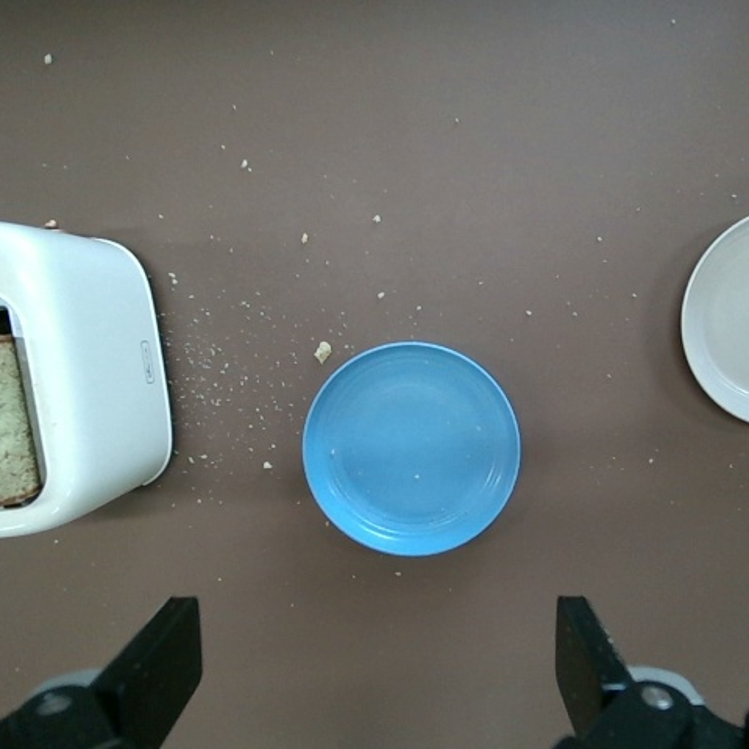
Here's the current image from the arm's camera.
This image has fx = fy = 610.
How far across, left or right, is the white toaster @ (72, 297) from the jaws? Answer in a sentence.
It comes to 9.4 inches to the left.
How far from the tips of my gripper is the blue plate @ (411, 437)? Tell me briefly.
Approximately 15.8 inches.
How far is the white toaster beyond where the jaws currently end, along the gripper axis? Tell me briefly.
10.8 inches.
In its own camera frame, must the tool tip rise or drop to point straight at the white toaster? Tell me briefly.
Should be up.
